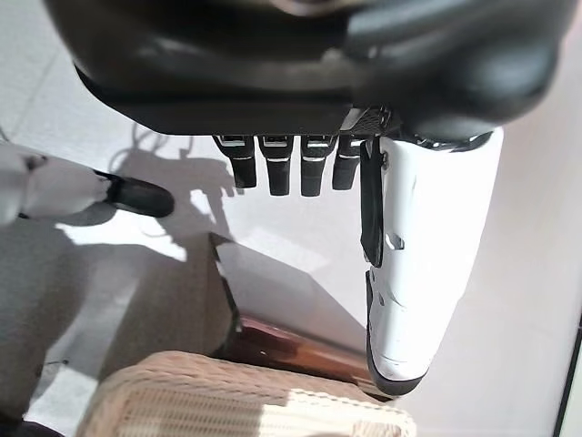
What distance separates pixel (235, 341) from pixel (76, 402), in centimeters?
Just about 38 centimeters.

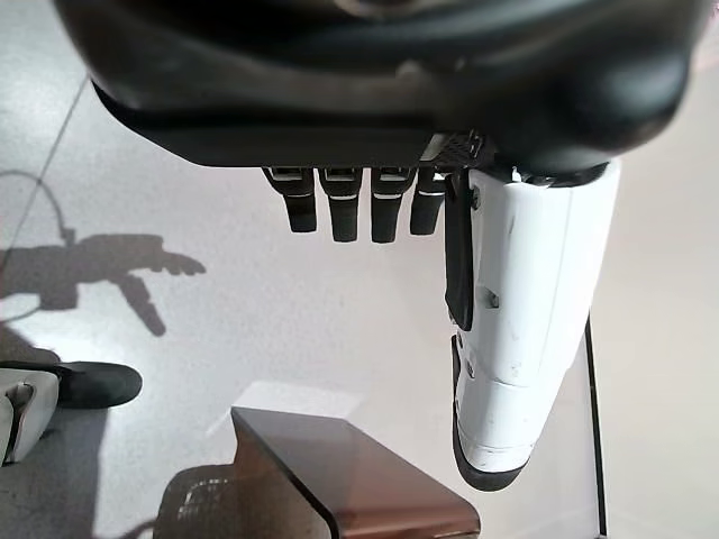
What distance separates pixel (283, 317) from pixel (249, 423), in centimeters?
Just about 20 centimeters.

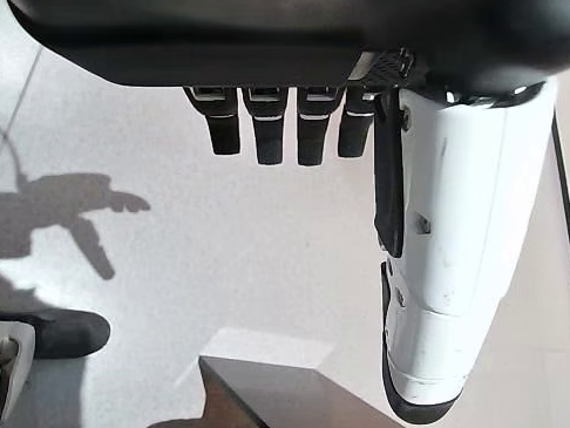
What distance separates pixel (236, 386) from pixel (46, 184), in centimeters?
Just about 36 centimeters.

